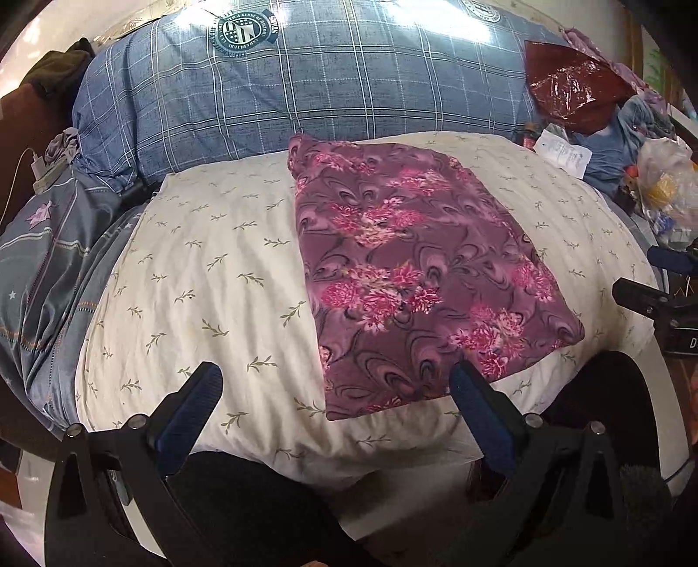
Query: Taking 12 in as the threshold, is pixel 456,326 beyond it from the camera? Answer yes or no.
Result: No.
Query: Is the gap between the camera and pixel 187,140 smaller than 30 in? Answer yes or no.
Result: Yes.
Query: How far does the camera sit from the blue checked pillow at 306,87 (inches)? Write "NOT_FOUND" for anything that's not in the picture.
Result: The camera is 17.0 in from the blue checked pillow at 306,87.
